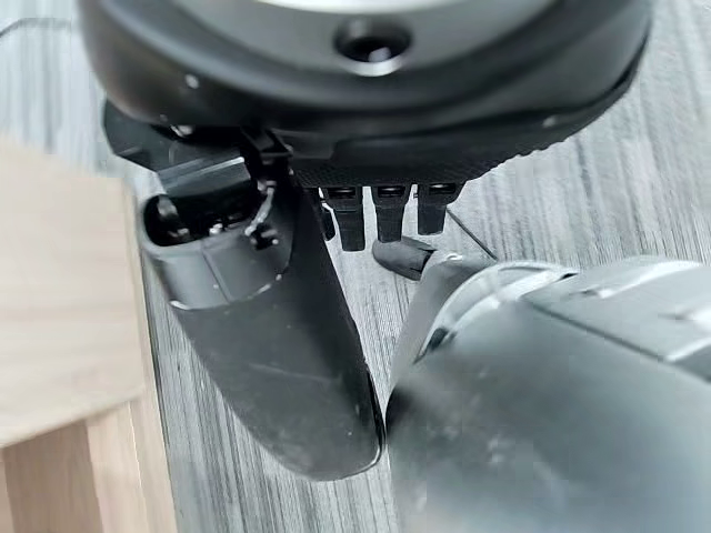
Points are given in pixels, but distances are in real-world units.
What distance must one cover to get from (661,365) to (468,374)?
0.159ft

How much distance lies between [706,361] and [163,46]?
0.351 ft

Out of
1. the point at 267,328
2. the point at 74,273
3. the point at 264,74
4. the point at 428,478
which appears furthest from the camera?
the point at 74,273

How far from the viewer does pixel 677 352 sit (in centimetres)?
7.1

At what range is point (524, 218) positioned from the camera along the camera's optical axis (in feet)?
1.825

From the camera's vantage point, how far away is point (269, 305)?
0.192 ft

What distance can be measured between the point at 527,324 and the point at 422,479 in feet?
0.188

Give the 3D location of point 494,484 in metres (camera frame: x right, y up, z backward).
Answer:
(0.032, -0.048, -0.077)

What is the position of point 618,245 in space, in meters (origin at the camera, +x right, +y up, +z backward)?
(0.419, 0.050, -0.533)

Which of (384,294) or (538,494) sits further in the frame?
(384,294)

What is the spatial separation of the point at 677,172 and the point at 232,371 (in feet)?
2.360

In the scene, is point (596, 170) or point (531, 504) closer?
point (531, 504)

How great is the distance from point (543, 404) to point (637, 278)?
60mm

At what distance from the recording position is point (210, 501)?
2.181 feet

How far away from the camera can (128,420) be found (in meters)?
0.619

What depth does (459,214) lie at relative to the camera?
57.2 cm

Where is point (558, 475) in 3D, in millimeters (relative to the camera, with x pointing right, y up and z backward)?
(41, -40, -67)

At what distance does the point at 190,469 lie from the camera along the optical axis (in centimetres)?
66.8

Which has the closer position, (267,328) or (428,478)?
(267,328)

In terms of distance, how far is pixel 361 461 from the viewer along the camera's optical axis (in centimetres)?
10.8

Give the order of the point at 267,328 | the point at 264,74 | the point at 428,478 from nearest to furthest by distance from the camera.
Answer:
the point at 264,74, the point at 267,328, the point at 428,478

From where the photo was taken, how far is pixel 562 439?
0.071 metres

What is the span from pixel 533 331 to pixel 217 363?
0.296 ft
